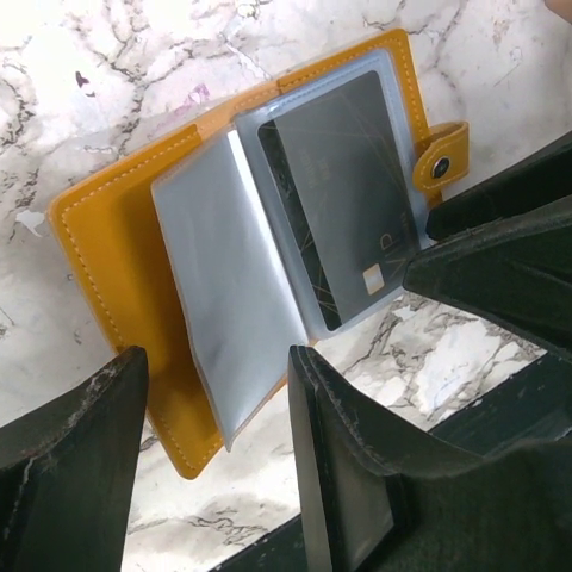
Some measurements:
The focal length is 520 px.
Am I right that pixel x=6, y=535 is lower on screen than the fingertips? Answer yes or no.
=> yes
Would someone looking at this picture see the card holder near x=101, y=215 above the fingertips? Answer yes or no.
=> yes
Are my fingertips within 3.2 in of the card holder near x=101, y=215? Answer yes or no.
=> yes
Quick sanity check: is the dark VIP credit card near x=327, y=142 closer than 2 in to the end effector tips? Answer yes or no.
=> no
